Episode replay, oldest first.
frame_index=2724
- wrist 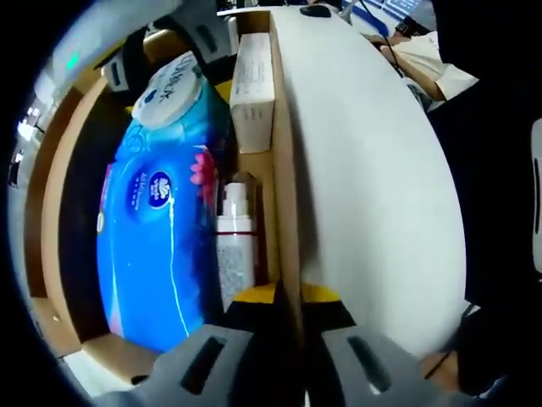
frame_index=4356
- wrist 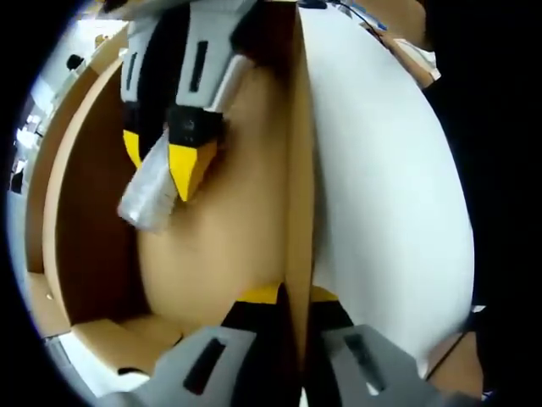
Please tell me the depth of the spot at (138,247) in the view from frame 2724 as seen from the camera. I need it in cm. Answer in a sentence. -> From where the picture was taken, the spot at (138,247) in the view from frame 2724 is about 7.5 cm away.
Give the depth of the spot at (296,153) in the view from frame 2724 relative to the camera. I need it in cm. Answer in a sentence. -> The camera is separated from the spot at (296,153) in the view from frame 2724 by 16.3 cm.
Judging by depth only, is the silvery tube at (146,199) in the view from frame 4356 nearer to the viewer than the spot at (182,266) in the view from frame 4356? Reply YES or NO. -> YES.
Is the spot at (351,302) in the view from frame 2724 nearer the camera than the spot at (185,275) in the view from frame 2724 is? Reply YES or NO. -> NO.
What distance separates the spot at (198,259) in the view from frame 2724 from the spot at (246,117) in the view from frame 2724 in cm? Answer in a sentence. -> The distance from the spot at (198,259) in the view from frame 2724 to the spot at (246,117) in the view from frame 2724 is 9.4 cm.
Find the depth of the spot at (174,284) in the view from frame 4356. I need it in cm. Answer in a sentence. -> The spot at (174,284) in the view from frame 4356 sits 11.8 cm from the camera.
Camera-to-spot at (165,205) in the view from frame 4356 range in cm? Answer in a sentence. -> Relative to the camera, the spot at (165,205) in the view from frame 4356 sits at a depth of 10.0 cm.
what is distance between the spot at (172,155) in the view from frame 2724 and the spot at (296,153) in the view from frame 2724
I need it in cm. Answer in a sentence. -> The spot at (296,153) in the view from frame 2724 lies at a distance from the spot at (172,155) in the view from frame 2724 of about 11.0 cm.
